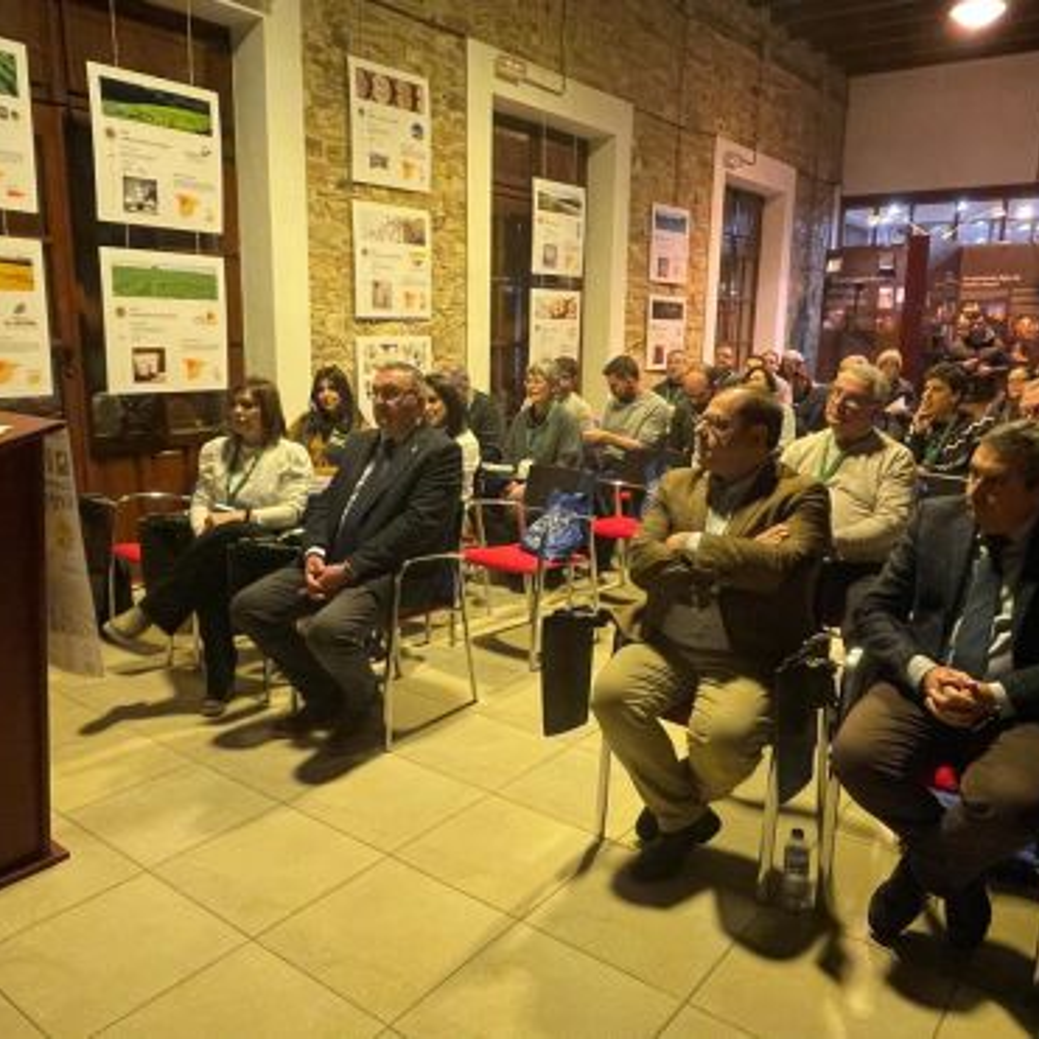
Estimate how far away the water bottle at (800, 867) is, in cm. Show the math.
Opposite edges: (795, 827), (801, 909)
Real span ≈ 20.9 cm
Apparent span = sqrt((801 - 795)^2 + (909 - 827)^2) = 82 px
Focal length ≈ 890 px
Distance from the camera = focal length * real span / apparent span = 890 * 20.9 / 82 = 226.8 cm
